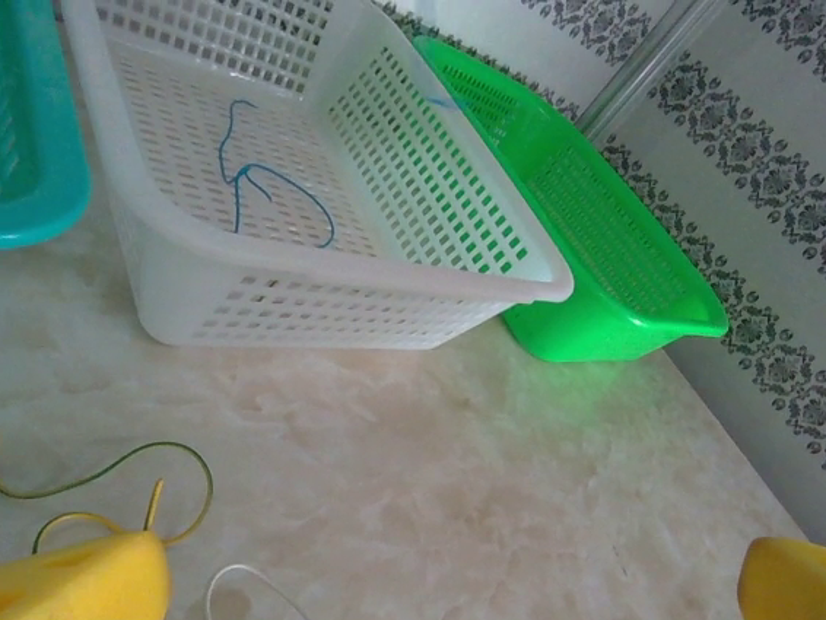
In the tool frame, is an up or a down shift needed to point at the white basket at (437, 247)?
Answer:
Move the gripper down.
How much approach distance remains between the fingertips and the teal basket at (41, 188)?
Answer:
Close to 9.9 cm.
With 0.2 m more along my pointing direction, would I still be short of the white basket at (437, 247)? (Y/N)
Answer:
Y
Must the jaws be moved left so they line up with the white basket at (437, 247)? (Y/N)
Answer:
Y
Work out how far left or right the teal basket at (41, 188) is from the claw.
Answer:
Estimate: 12.0 cm left.
